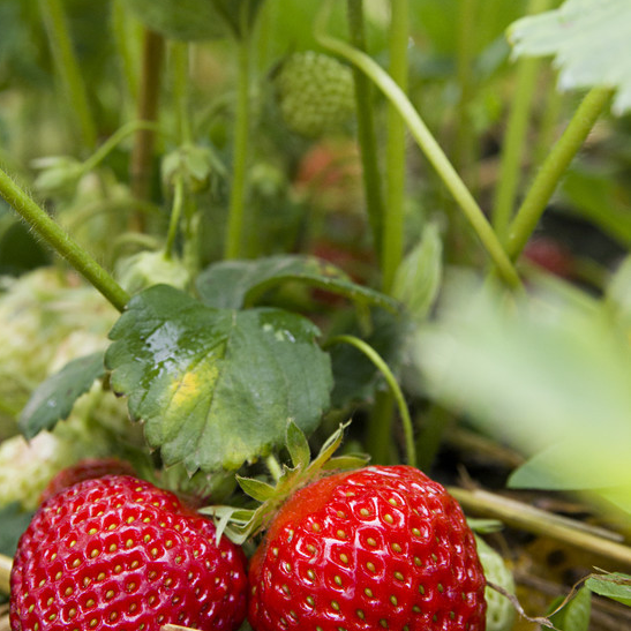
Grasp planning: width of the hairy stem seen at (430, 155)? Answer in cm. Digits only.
0.3
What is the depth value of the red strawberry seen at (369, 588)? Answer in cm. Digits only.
16.9
